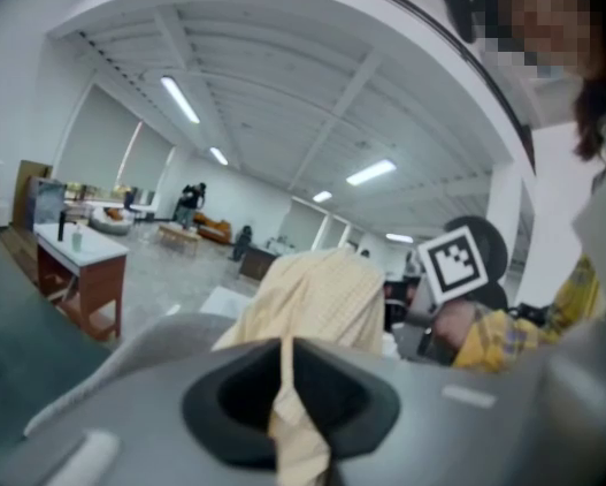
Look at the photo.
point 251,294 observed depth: 111.4 inches
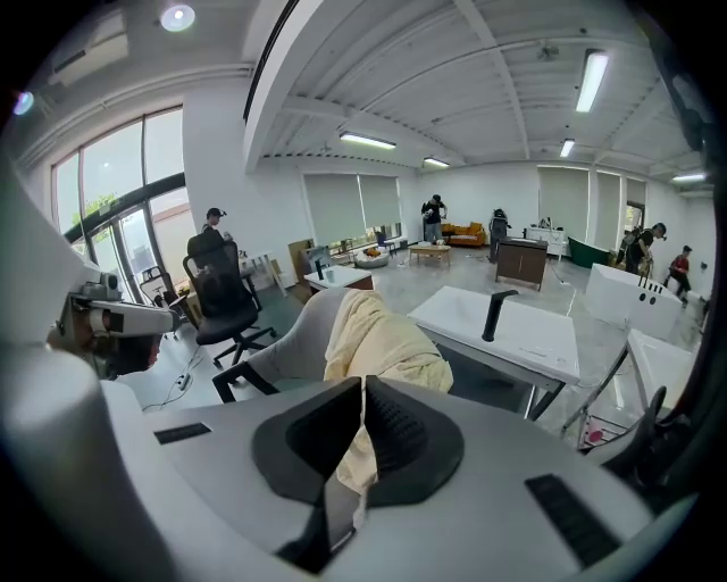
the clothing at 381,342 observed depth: 8.9 inches
